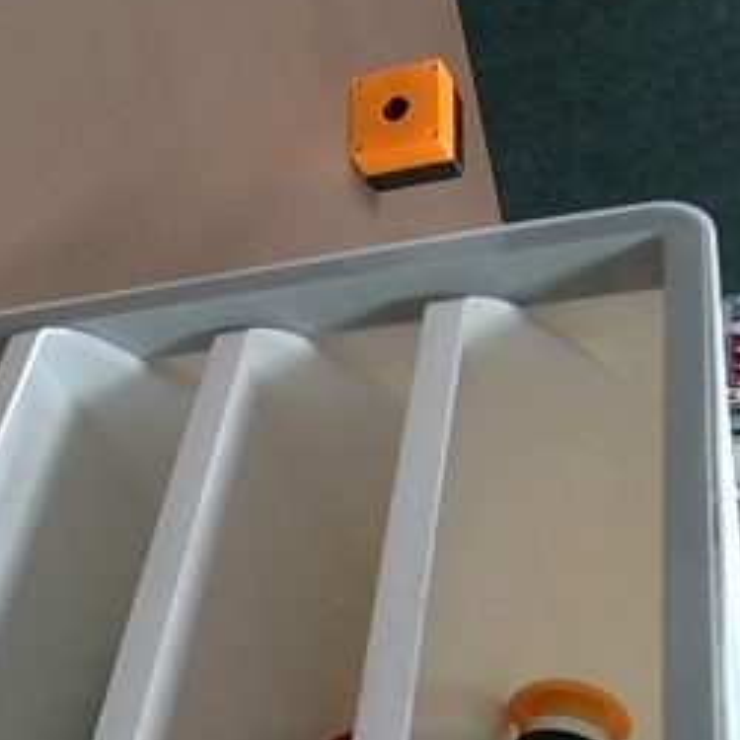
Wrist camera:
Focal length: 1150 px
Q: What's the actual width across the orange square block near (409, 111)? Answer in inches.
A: Maybe 3.5 inches.
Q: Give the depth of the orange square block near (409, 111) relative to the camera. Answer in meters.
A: About 0.885 meters from the camera.
